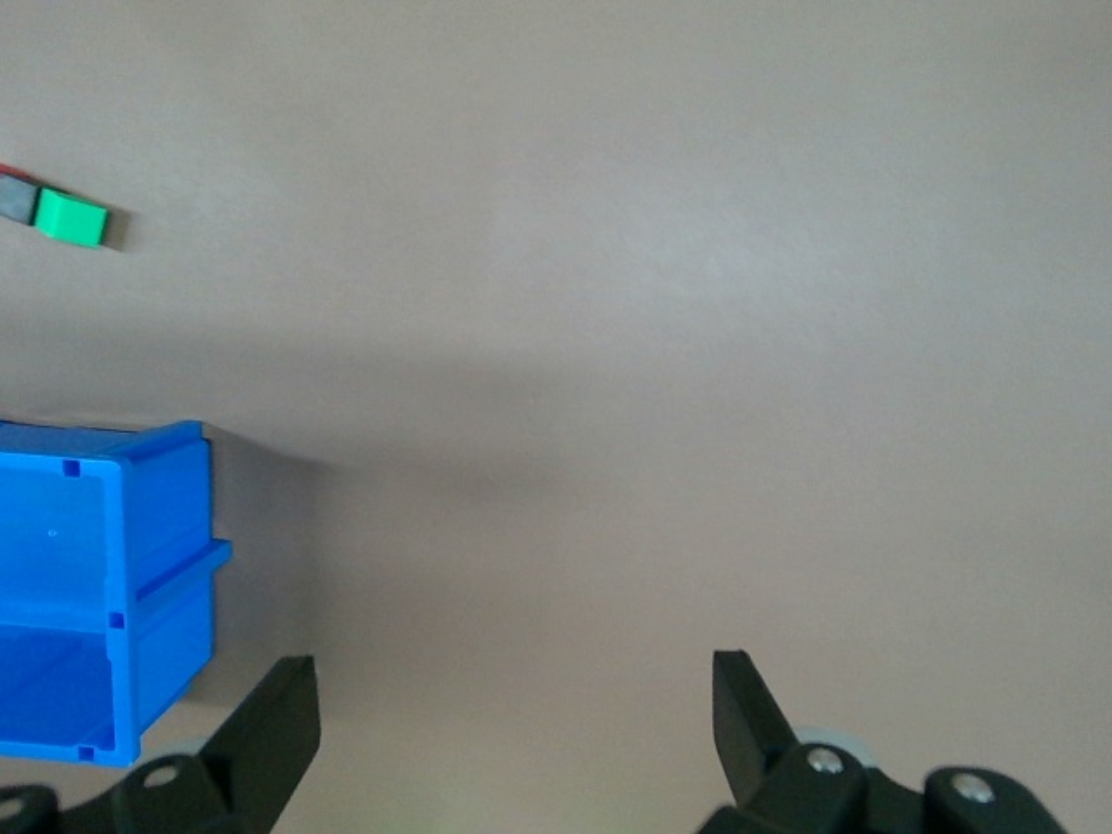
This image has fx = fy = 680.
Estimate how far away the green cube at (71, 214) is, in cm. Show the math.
Actual size ≈ 3.5 cm
Edge pixels: (65, 239), (76, 199)
Size in pixels = sqrt((76 - 65)^2 + (239 - 199)^2) = 41 px
Distance from the camera = focal length * actual size / size in pixels = 680 * 3.5 / 41 = 58.0 cm
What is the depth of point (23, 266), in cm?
60.8
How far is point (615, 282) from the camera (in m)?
0.576
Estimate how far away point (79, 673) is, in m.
0.608
